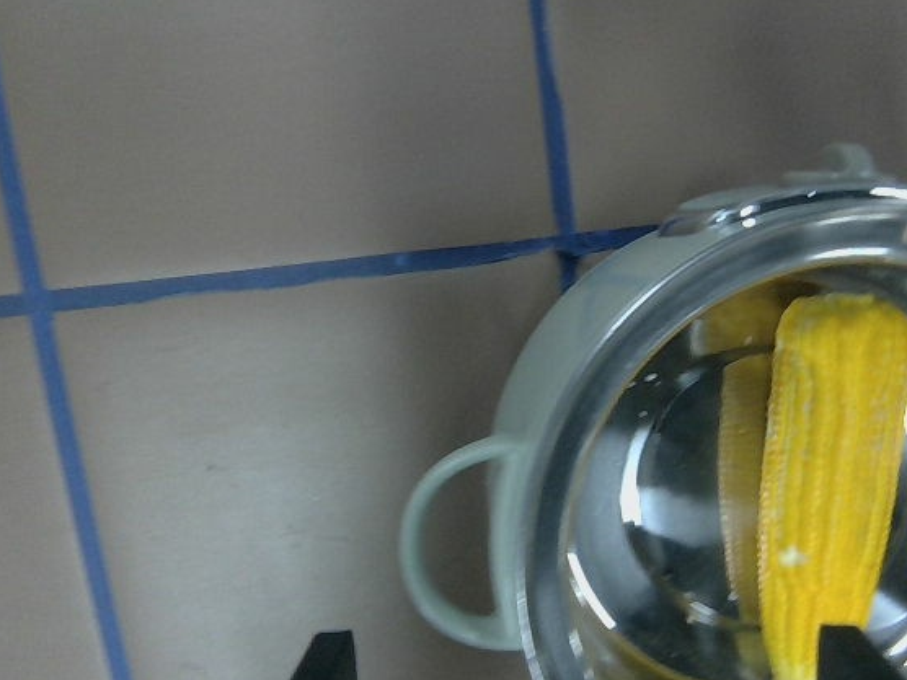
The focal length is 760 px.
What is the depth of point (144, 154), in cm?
33.0
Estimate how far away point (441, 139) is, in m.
0.339
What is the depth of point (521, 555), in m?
0.260
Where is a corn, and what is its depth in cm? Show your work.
Position in the image: (845, 348)
Edge pixels: (760, 501), (892, 516)
Span in pixels = sqrt((892 - 760)**2 + (516 - 501)**2) = 133 px
Real span ~ 5.1 cm
Distance from the camera = focal length * real span / span in pixels = 760 * 5.1 / 133 = 29.1 cm
